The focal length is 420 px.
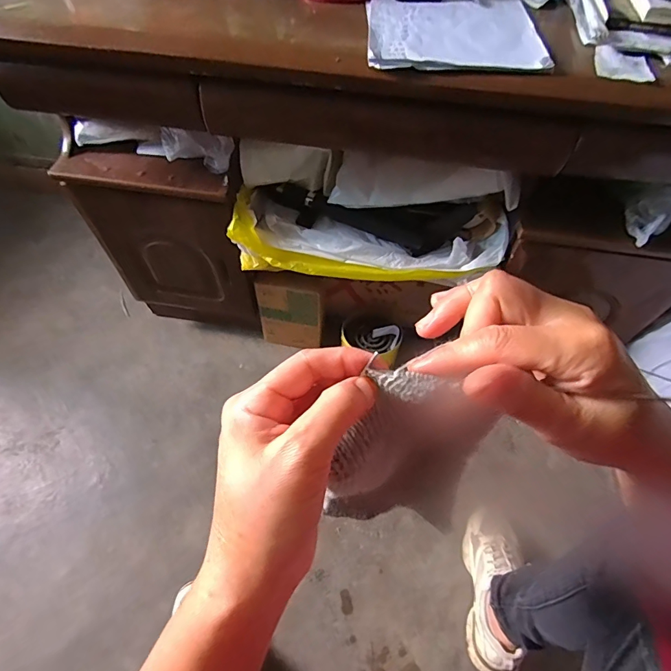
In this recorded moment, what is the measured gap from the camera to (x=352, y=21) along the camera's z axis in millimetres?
558

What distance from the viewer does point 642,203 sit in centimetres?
63.8

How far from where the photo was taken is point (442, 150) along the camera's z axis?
60.1 cm

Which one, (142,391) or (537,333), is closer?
(537,333)

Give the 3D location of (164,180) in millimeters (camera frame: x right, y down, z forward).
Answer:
(-283, -257, 703)

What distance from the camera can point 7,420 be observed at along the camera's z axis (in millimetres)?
946

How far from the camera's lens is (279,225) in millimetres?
751

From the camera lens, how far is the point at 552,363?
190 mm

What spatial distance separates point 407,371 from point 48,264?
134.1 cm

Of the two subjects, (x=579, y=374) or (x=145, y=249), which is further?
(x=145, y=249)

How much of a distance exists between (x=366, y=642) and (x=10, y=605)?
2.055ft

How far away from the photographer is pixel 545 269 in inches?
33.12

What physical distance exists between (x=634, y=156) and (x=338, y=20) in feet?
1.426

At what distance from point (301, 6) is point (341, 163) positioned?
219 millimetres

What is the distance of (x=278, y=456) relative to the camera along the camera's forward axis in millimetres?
189

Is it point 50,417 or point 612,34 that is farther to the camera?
point 50,417

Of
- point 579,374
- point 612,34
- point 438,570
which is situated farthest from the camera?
point 438,570

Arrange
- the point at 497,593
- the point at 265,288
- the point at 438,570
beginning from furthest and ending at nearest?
the point at 265,288
the point at 438,570
the point at 497,593

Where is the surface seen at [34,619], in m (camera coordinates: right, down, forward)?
(-0.523, 0.492, 0.736)

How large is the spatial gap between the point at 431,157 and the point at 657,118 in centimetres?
26.4

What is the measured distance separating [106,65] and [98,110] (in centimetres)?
9.6

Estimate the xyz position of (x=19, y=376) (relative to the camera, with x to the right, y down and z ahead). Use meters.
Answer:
(-0.756, 0.098, 1.016)

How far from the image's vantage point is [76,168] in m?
0.718
